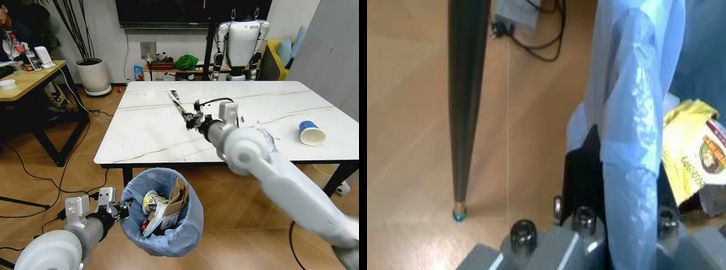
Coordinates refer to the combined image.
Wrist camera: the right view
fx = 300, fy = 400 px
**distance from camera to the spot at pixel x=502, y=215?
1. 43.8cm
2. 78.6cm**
2

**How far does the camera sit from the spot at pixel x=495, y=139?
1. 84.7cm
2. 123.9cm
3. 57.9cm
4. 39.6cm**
1

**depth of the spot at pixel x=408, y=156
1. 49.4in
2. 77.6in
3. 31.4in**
3

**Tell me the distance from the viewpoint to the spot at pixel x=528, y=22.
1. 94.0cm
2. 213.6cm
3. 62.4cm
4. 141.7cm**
1

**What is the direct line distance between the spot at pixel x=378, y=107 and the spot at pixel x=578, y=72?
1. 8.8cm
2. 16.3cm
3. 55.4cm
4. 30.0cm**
3

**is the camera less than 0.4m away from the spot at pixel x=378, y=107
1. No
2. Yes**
1

